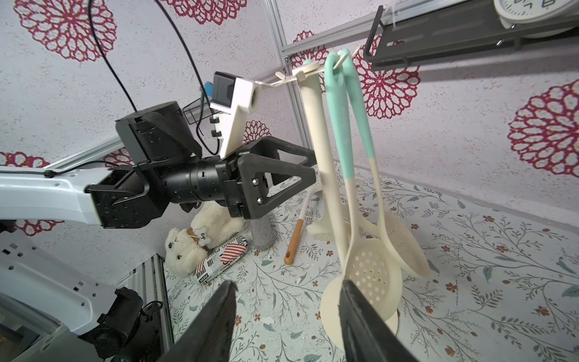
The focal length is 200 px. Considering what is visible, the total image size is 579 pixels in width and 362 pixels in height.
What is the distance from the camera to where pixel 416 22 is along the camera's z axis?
16.41 inches

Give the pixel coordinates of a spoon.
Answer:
(404, 247)

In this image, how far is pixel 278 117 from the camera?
34.63 inches

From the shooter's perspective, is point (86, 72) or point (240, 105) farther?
point (86, 72)

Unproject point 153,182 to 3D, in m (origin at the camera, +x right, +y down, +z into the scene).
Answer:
(-0.167, 0.007, 0.252)

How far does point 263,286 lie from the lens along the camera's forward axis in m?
0.496

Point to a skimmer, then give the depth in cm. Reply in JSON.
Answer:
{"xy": [372, 275], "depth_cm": 27.7}

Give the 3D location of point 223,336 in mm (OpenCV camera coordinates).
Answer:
(-25, 59, 80)

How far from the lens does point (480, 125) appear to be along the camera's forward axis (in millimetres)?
456

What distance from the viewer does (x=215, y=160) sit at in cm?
24.7

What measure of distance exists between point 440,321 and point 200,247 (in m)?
0.578

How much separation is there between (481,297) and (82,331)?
0.703 meters

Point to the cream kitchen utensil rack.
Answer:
[316,125]

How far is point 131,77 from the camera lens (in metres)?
0.572

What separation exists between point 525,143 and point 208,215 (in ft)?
2.563

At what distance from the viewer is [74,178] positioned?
0.274 m

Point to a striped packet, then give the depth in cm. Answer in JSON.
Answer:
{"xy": [222, 256], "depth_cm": 56.2}

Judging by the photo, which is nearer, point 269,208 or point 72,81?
point 269,208

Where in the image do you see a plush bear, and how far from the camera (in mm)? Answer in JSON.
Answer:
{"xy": [194, 241], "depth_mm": 597}

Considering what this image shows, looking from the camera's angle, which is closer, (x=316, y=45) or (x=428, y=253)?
(x=428, y=253)

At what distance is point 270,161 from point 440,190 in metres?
0.560

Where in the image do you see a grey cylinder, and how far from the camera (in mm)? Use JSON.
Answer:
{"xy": [263, 231], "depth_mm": 593}

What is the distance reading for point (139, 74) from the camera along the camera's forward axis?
1.904ft
